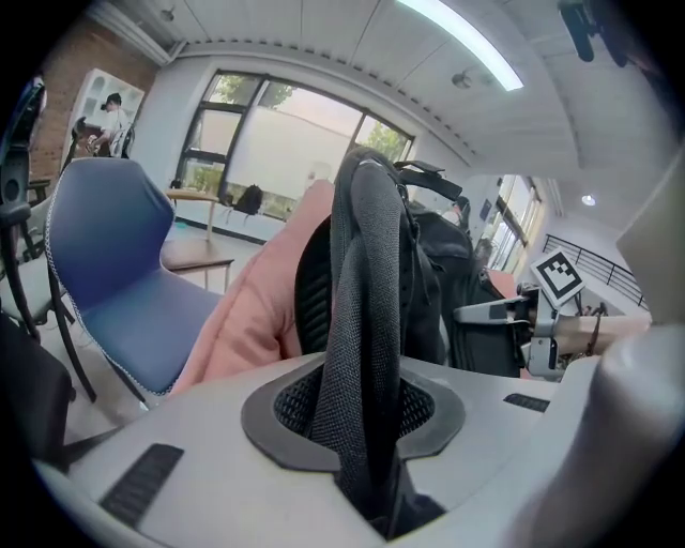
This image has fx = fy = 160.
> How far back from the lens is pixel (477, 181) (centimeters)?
I'd estimate 253.4 cm.
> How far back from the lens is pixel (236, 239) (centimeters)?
I'd estimate 208.9 cm.
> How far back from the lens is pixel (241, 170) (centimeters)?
I'd estimate 198.0 cm.
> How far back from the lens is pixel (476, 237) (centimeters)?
I'd estimate 315.7 cm.
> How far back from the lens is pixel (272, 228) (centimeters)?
I'd estimate 217.0 cm.
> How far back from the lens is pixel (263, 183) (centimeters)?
I'd estimate 215.7 cm.
